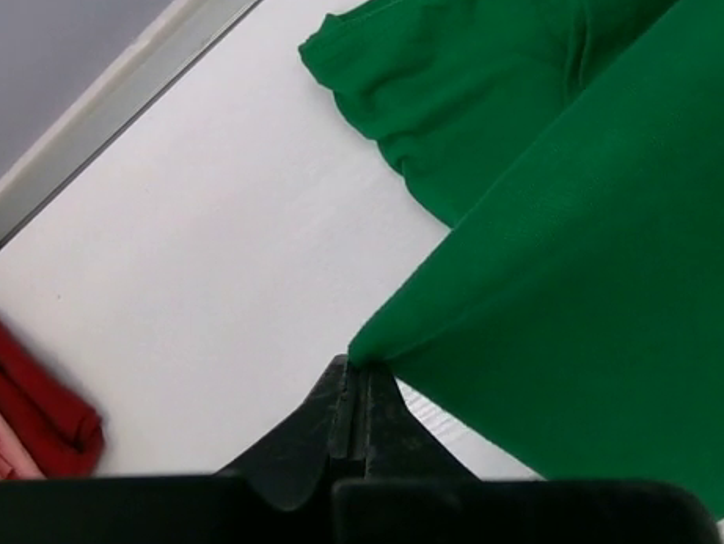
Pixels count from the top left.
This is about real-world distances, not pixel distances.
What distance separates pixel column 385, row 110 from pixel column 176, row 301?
15.0 cm.
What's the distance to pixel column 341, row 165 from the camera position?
29.4 cm.
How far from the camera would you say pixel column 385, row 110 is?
28.1 cm.
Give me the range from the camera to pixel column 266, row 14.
31.2 cm.
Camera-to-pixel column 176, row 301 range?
33.3 cm.
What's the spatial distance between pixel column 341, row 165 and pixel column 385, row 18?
6.8 cm.
